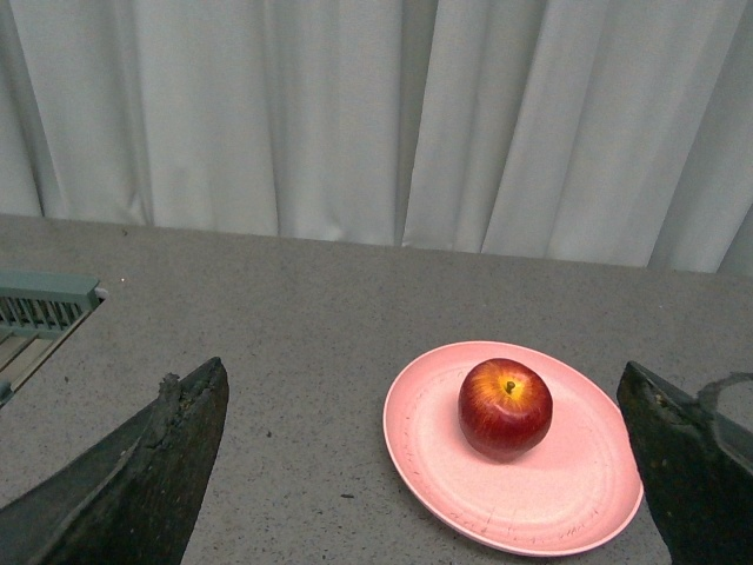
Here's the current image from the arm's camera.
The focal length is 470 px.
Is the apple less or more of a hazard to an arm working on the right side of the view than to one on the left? More
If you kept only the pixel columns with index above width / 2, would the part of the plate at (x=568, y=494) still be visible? Yes
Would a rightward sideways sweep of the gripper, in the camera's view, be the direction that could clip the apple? Yes
